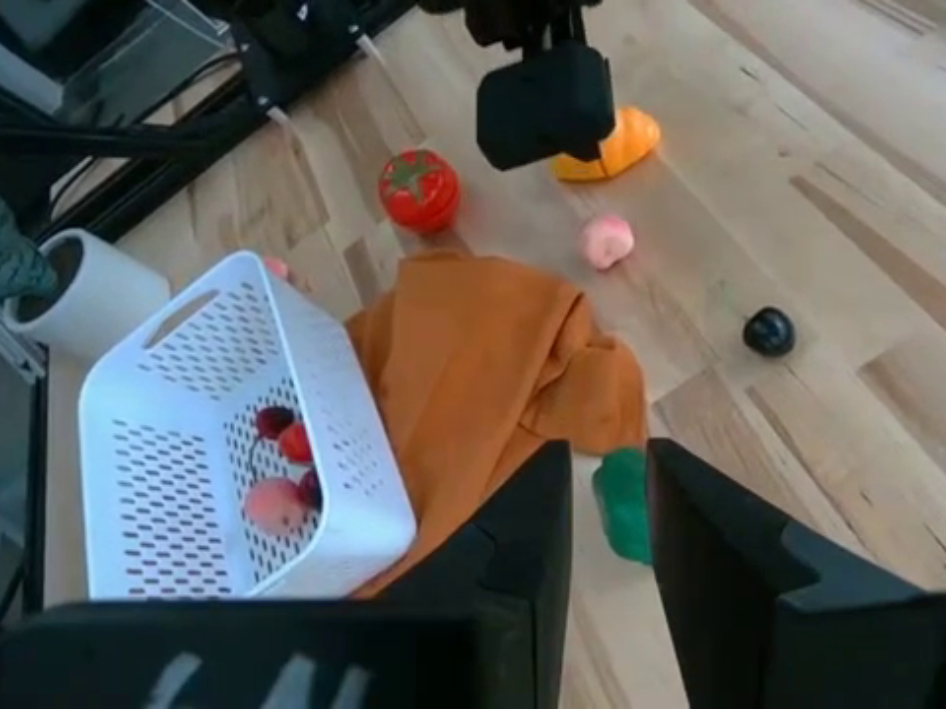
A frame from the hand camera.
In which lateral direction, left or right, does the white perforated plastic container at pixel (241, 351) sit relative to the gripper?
Going by the photo, left.

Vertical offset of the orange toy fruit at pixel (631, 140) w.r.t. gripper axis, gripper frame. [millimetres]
That's 41 mm up, gripper frame.

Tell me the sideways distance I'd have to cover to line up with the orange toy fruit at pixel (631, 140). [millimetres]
Should be 36 mm to the right.

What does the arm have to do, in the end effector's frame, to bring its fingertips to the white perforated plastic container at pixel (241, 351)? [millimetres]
Go 220 mm to the left, 91 mm down and 301 mm forward.

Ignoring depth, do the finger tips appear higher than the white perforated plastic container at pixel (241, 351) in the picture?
No.

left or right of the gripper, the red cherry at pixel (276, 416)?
I'm going with left.

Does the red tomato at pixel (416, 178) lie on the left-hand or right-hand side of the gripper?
Easy: left.

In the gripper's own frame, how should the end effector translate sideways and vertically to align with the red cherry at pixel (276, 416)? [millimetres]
Aligning the claw with the red cherry at pixel (276, 416) in the gripper's frame takes 189 mm to the left and 125 mm down.

